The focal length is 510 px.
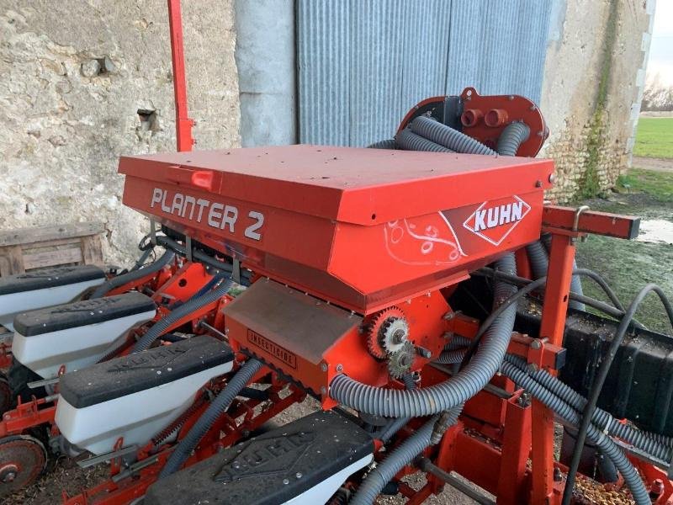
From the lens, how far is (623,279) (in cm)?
556

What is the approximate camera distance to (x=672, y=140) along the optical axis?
23.0 meters

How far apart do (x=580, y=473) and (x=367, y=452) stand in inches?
40.3

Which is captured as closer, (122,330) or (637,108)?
(122,330)

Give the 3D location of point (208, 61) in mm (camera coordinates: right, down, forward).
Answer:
(-1107, -1644, 4434)

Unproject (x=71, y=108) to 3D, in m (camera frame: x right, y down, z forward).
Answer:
(-1.98, -1.08, 3.85)

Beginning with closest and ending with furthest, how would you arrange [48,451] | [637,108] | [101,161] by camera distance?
[48,451]
[101,161]
[637,108]

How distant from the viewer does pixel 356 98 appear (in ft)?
18.2

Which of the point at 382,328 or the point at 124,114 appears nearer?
the point at 382,328

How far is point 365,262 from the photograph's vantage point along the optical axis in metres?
1.22

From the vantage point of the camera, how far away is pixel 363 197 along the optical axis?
1162mm

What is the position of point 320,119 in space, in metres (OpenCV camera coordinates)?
(-0.16, -1.38, 5.31)

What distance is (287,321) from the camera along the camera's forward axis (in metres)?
1.61

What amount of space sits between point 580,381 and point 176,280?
2303 mm

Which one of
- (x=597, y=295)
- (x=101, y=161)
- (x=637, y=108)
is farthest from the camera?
(x=637, y=108)

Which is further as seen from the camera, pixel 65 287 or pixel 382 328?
pixel 65 287

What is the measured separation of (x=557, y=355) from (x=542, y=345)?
0.17ft

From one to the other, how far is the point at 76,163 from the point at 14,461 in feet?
7.56

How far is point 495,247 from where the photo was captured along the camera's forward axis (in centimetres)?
154

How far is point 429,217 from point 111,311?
2.05 m

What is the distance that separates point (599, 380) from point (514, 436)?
1.30 ft

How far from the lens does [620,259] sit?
20.8ft

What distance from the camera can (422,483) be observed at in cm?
268
